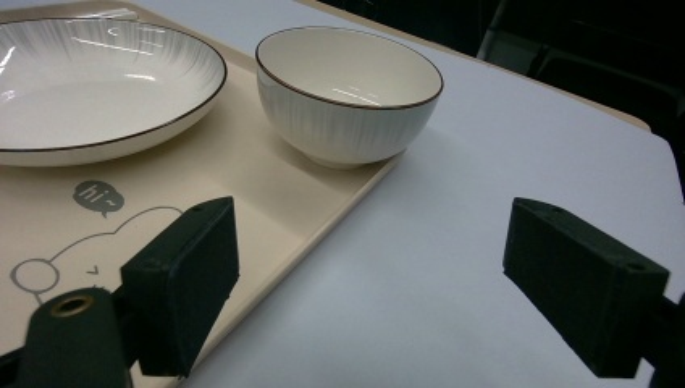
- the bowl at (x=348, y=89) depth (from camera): 28.1 cm.
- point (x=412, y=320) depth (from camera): 16.9 cm.
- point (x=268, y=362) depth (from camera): 14.5 cm.
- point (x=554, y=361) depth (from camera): 16.4 cm.
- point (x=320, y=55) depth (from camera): 26.7 cm.
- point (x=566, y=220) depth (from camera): 8.4 cm.
